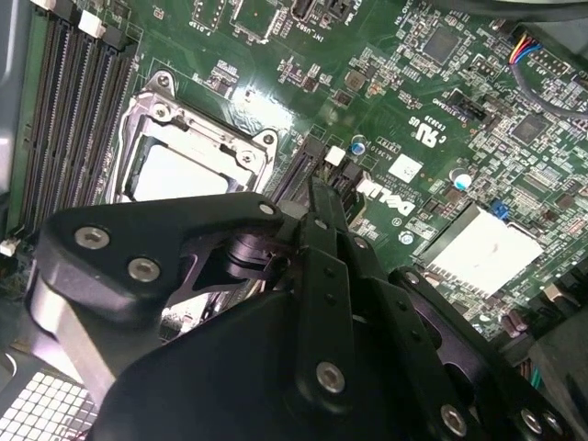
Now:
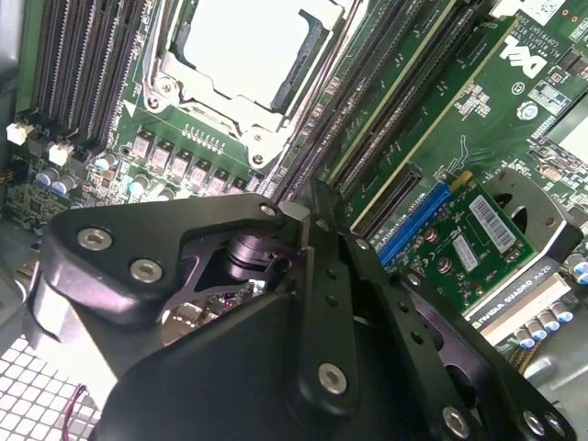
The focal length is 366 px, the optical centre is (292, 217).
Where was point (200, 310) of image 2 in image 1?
hidden
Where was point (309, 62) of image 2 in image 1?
hidden
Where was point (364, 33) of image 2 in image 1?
[272, 184]
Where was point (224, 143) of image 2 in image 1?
hidden
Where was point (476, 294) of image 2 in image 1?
hidden
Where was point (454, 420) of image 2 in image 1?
on the gripper
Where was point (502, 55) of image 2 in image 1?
[380, 200]
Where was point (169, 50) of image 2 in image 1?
[124, 192]
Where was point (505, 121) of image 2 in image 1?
[391, 243]
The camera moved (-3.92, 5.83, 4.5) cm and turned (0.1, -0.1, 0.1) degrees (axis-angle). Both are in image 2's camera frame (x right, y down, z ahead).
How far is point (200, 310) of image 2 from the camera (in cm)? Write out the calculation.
Same point in image 1: hidden, so can't triangulate
Depth by eye ~ 22.4 cm
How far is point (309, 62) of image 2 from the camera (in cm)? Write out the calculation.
Same point in image 1: hidden, so can't triangulate
Depth by eye ~ 15.3 cm
